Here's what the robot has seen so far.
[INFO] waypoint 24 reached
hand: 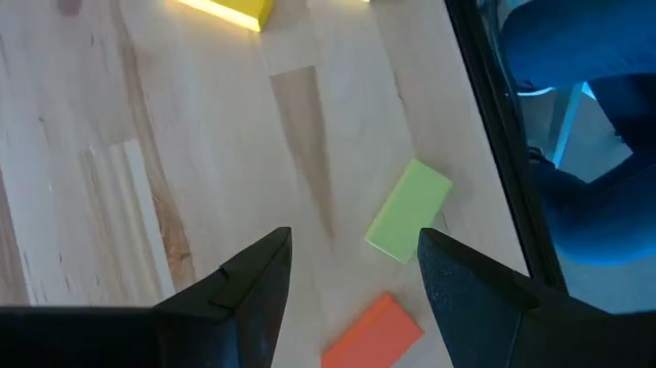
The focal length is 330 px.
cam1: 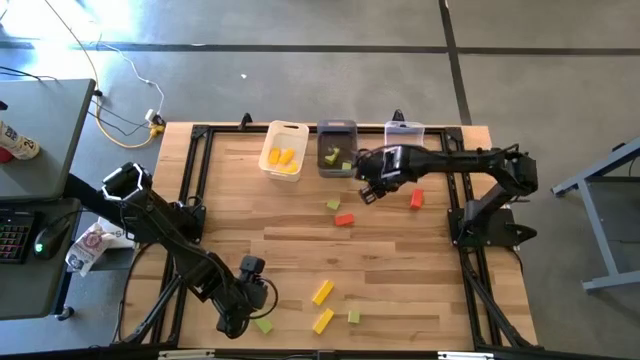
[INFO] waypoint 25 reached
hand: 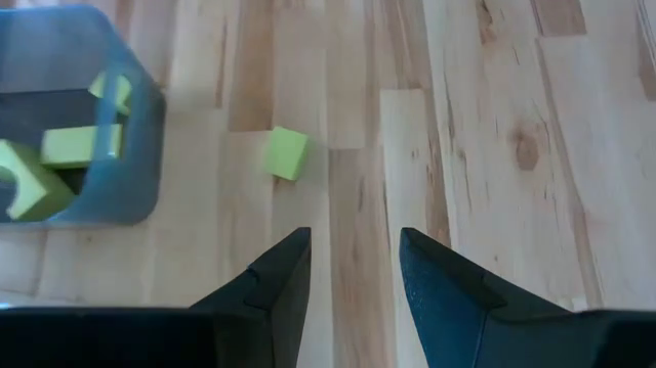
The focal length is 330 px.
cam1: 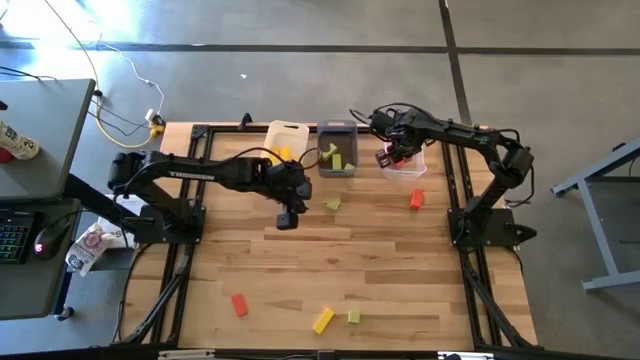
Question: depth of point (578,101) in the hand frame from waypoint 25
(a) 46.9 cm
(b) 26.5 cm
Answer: b

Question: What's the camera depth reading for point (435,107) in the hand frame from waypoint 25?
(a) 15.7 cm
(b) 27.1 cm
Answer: b

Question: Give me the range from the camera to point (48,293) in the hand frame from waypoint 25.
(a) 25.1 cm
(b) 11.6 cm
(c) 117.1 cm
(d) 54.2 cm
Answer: a

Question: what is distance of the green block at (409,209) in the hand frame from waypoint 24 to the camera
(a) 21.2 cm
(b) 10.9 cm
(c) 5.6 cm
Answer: a

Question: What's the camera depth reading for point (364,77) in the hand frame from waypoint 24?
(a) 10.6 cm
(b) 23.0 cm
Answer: b

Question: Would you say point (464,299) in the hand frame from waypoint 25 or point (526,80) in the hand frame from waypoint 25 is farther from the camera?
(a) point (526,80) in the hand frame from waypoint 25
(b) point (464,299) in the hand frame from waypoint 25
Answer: a

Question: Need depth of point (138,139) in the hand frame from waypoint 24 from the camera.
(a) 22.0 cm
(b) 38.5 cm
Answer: a

